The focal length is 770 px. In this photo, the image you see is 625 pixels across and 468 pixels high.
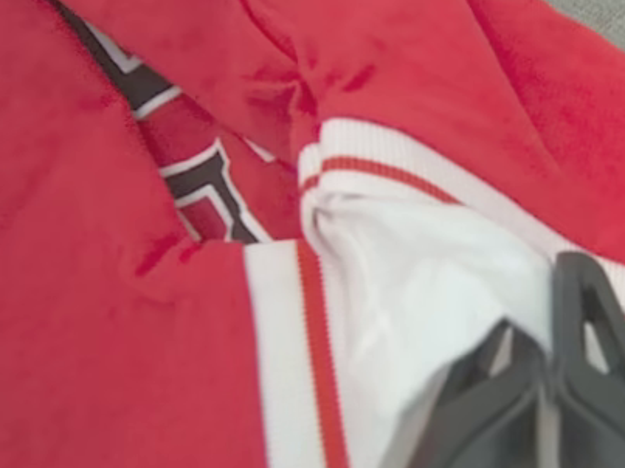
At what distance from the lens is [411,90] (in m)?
0.139

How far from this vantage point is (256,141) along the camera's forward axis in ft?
0.516

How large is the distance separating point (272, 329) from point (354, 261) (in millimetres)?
19

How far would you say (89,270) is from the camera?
15.7 centimetres

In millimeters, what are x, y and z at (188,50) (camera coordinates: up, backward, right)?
(37, -162, -24)

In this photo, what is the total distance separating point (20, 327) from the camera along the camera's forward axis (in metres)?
0.154

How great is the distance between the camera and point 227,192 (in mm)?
160

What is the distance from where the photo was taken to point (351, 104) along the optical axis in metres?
0.138

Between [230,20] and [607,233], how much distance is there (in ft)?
0.278

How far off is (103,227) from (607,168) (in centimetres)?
9.7

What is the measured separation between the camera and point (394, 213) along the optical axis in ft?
0.407

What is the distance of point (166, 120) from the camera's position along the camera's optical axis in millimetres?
171

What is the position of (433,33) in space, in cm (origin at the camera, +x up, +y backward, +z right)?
(3.8, -14.4, 2.3)

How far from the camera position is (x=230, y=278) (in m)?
0.142

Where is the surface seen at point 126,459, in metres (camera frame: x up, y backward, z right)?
(-0.037, -0.136, -0.029)

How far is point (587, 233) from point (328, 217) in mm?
46

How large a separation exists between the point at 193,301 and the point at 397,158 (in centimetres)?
4.4
